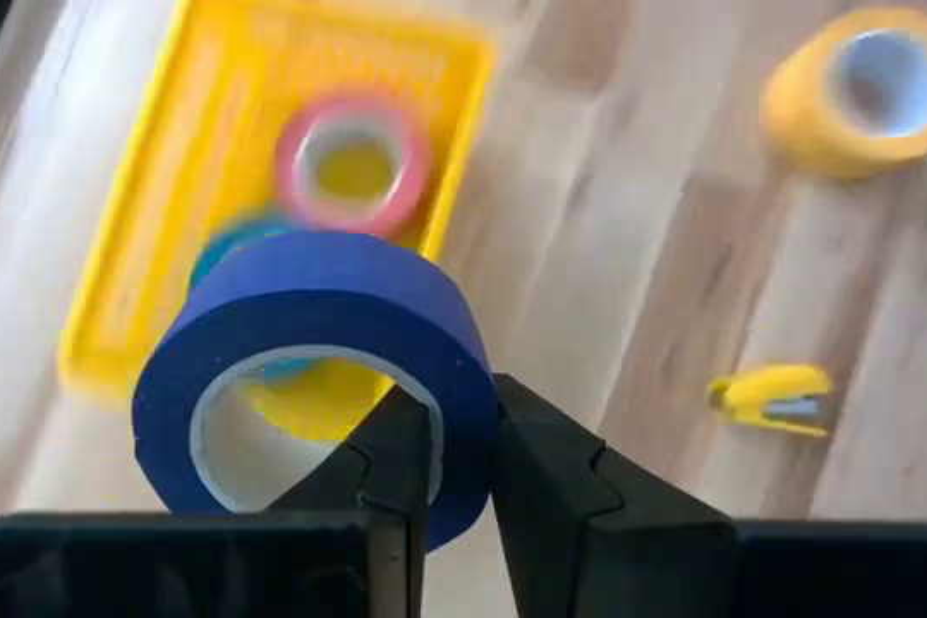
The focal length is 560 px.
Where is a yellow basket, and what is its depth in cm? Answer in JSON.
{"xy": [258, 54], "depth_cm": 22.2}
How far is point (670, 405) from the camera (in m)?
0.226
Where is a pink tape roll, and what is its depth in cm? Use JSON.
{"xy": [345, 117], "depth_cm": 21.7}
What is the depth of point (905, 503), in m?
0.217
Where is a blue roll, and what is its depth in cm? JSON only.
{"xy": [320, 292], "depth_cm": 8.3}
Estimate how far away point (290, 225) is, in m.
0.215
